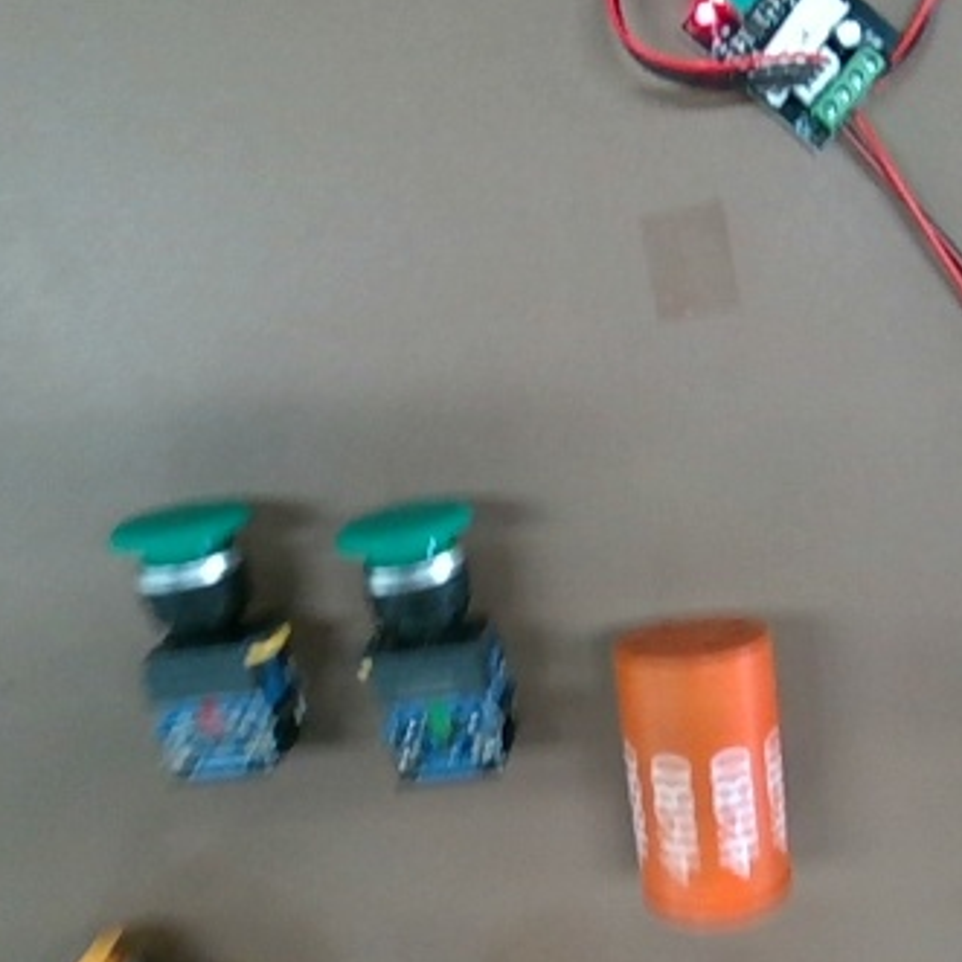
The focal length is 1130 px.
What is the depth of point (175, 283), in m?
0.324
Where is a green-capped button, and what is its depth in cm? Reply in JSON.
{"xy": [399, 536], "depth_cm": 30.9}
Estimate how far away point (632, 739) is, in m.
0.319
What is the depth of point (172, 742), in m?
0.330
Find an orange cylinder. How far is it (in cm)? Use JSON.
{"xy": [696, 681], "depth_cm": 30.4}
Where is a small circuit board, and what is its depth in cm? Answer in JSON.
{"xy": [774, 4], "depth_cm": 29.1}
